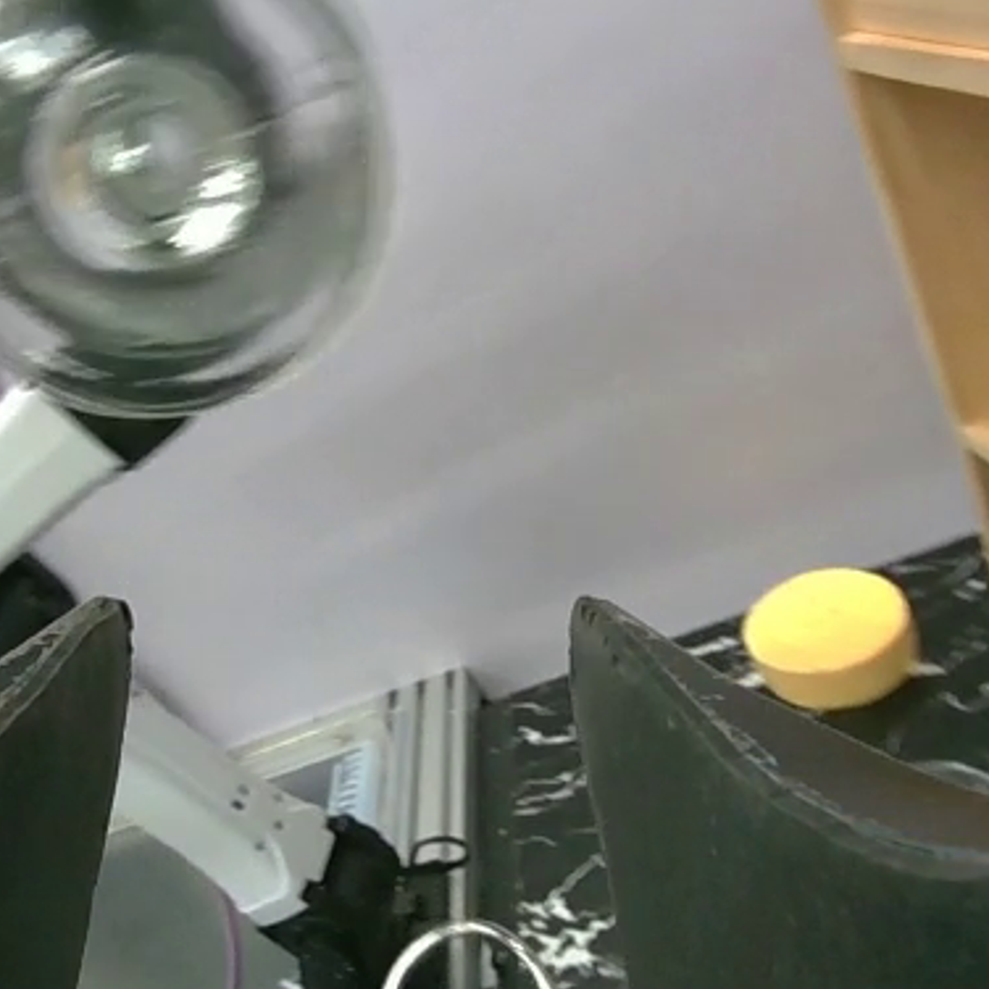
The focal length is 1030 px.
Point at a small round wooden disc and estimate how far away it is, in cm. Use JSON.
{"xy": [832, 635], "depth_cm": 70.4}
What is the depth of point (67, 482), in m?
0.440
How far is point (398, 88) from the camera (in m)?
0.681
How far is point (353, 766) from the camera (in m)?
0.911
